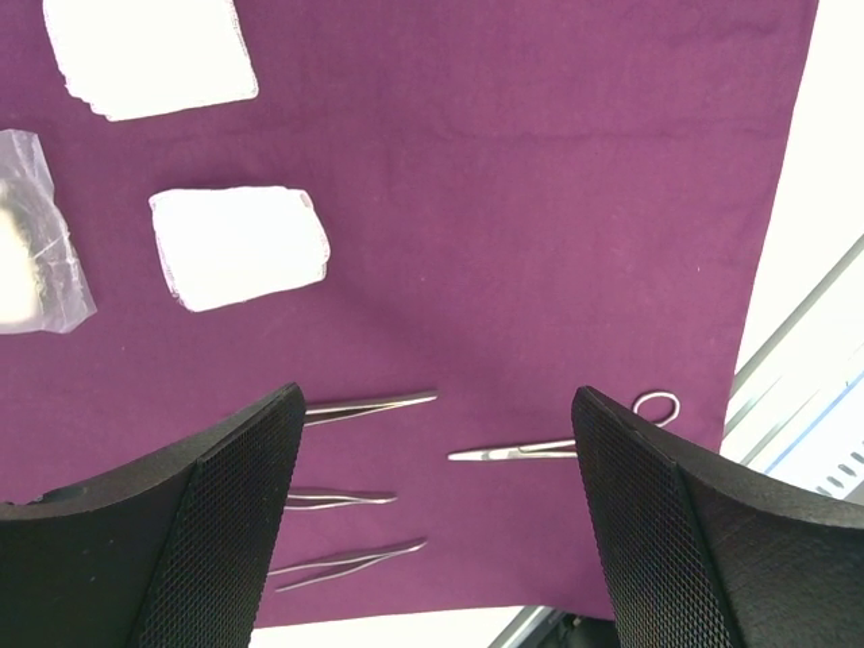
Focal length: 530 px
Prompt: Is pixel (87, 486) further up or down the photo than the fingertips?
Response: Down.

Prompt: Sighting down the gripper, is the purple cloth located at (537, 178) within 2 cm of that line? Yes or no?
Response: No.

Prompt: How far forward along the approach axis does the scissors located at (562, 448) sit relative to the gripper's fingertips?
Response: Roughly 7.1 cm.

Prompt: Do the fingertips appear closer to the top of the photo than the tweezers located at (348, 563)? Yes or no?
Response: Yes.

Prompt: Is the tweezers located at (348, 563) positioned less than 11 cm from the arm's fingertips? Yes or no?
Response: No.

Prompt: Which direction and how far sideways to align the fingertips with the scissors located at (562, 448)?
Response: 7.4 cm right.

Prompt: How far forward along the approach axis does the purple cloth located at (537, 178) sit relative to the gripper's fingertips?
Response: Roughly 14.1 cm.

